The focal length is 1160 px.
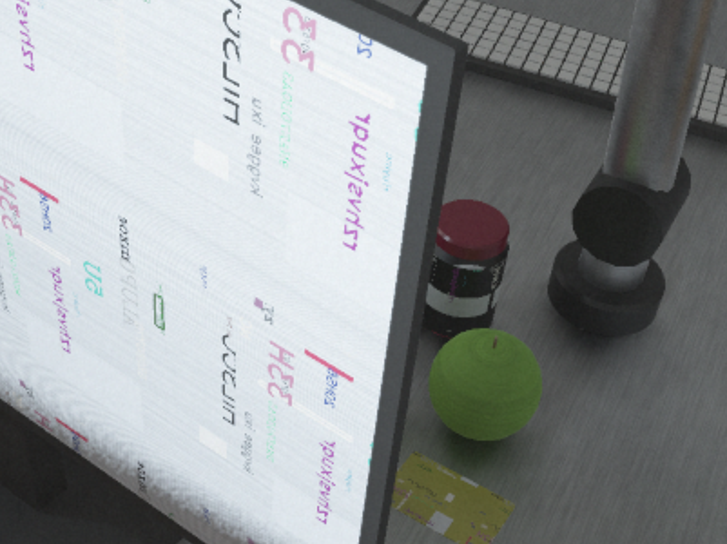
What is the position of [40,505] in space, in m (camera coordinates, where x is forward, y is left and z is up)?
(0.770, 0.213, -0.154)

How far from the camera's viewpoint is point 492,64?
1.24 meters

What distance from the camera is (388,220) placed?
0.41 meters

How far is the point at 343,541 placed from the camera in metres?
0.54

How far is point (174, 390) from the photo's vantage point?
1.834 feet

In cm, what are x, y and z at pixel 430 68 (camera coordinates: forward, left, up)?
(36.2, -2.1, 6.3)

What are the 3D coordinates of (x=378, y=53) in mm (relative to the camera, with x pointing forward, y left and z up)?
(372, -5, 69)

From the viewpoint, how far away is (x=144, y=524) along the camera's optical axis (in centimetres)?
77.1

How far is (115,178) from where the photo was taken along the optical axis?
19.62 inches

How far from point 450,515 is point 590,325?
0.762 feet

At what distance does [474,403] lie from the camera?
81.6 cm

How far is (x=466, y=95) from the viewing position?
1220 millimetres

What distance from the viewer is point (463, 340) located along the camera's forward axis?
2.757 ft
